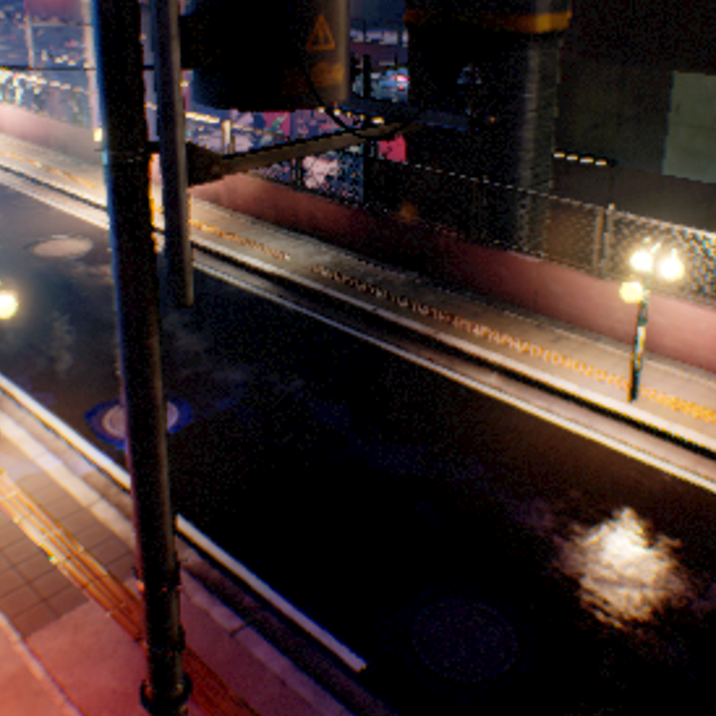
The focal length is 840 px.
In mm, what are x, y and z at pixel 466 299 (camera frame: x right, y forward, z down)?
(2025, 15868, -1212)

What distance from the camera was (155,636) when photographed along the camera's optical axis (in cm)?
479

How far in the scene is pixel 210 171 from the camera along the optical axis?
3.99 metres

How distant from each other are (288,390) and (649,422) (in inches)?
207

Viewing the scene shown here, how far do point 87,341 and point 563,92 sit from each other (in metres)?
17.3

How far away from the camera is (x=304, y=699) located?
808cm

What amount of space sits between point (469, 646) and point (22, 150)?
23.2 metres

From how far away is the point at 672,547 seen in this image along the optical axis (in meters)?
10.2

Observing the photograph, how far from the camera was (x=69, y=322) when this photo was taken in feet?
50.2

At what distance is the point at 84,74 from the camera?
5524cm

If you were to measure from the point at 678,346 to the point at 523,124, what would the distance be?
5.33 meters

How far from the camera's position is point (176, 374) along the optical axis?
13621 millimetres

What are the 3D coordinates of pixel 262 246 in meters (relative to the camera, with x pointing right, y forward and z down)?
(-2.12, 18.28, -2.54)

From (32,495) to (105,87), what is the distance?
8.13m

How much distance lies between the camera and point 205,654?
8.48 m

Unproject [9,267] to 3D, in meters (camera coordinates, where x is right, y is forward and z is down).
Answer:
(-7.47, 17.66, -2.01)

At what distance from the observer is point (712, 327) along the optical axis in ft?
42.8

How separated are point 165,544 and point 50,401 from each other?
909cm
